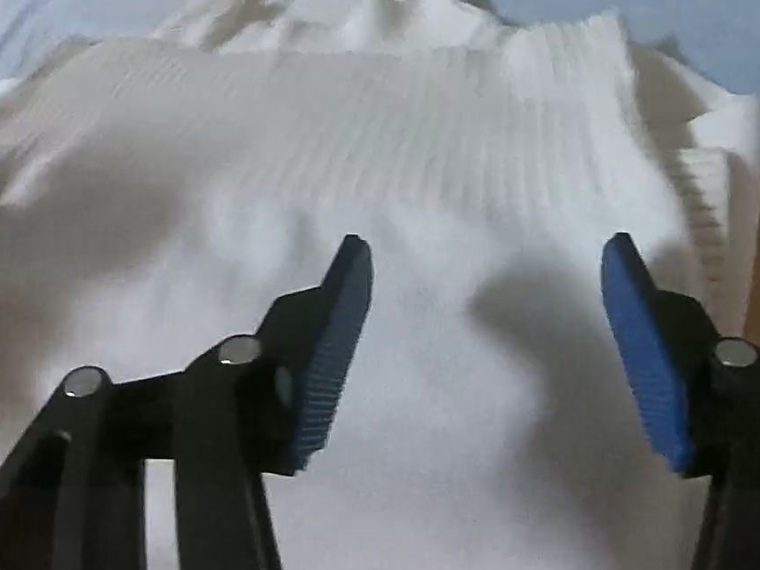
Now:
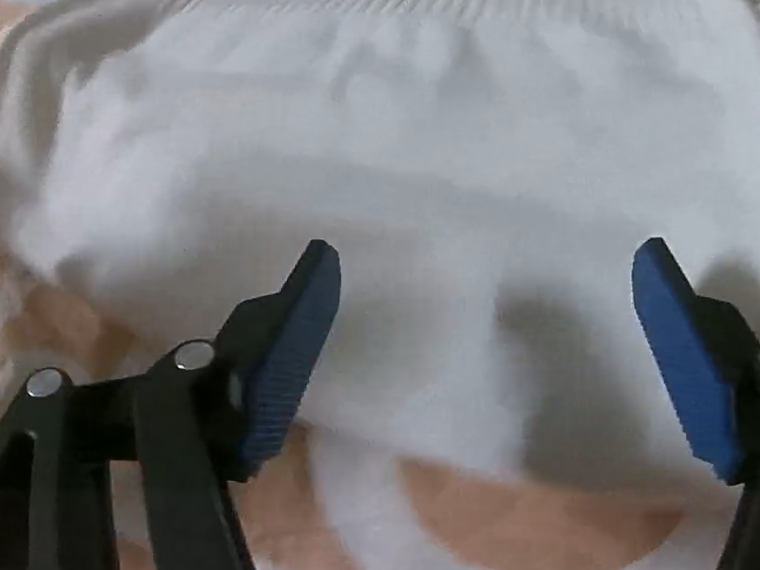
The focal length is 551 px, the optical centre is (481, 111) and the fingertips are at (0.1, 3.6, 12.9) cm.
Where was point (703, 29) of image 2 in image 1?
[602, 207]
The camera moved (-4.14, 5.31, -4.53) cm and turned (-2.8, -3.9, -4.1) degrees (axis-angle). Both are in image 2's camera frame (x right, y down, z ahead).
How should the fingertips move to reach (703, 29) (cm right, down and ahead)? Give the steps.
In image 1: (602, 207)
Lens distortion: large, but it mostly cancels out here
Corrected for the turn = (602, 207) rotated by (2.8, 3.9, 4.1) degrees = (635, 191)
Shift in y = 191 - 29 = 162 px
Pixels from centre = 191 - 111 = 80 px
Depth = (focal length * move down - pixels from centre * move ahead) / shift = (551 * 5.31 - 80 * (-4.53)) / 162 = (2925.81 - (-362.4)) / 162 = 3288.21 / 162 = 20.3 cm
Right of the camera ≈ 8.8 cm
Down from the camera ≈ -3.2 cm
Offset = (right, down, depth) - fingertips = (8.8, -3.2, 20.3) - (0.1, 3.6, 12.9) = (8.7, -6.8, 7.4) cm
Between the fingers? no
